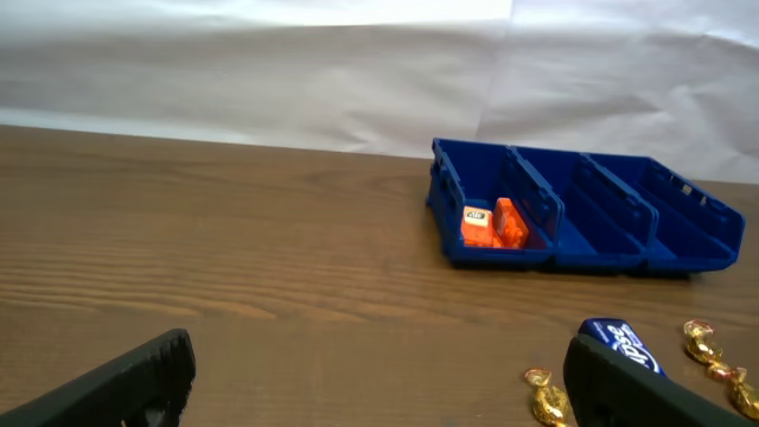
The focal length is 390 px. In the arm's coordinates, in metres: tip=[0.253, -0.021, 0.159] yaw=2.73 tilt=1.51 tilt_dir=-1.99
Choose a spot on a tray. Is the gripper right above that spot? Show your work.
Tray: at (646, 225)
Spot straight below the gripper: below the picture
Gap right in the picture ≈ 0.270 m
Gap up in the picture ≈ 0.273 m
Picture right, in the arm's axes = (cos(yaw), sin(yaw)) = (cos(2.73), sin(2.73)) = (-0.916, 0.400)
Picture up, in the arm's axes = (-sin(yaw), cos(yaw)) = (-0.400, -0.916)
Move = gap right × picture right + gap up × picture up = 0.270 × (-0.916, 0.400) + 0.273 × (-0.400, -0.916) = (-0.357, -0.142) m
Goal = tip + move = (0.253, -0.021) + (-0.357, -0.142) = (-0.104, -0.163) m
Length of the move = √((-0.357)² + (-0.142)²) = 0.384 m
Lined up (within 0.02 m)? 0.384 ≥ 0.02, so no
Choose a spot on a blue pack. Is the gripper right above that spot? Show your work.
Blue pack: at (623, 339)
Spot straight below the gripper: below the picture
Gap right in the picture ≈ 0.206 m
Gap up in the picture ≈ 0.155 m
Picture right, in the arm's axes = (cos(yaw), sin(yaw)) = (cos(2.73), sin(2.73)) = (-0.916, 0.400)
Picture up, in the arm's axes = (-sin(yaw), cos(yaw)) = (-0.400, -0.916)
Move = gap right × picture right + gap up × picture up = 0.206 × (-0.916, 0.400) + 0.155 × (-0.400, -0.916) = (-0.251, -0.060) m
Goal = tip + move = (0.253, -0.021) + (-0.251, -0.060) = (0.002, -0.081) m
Length of the move = √((-0.251)² + (-0.060)²) = 0.258 m
Lined up (within 0.02 m)? 0.258 ≥ 0.02, so no
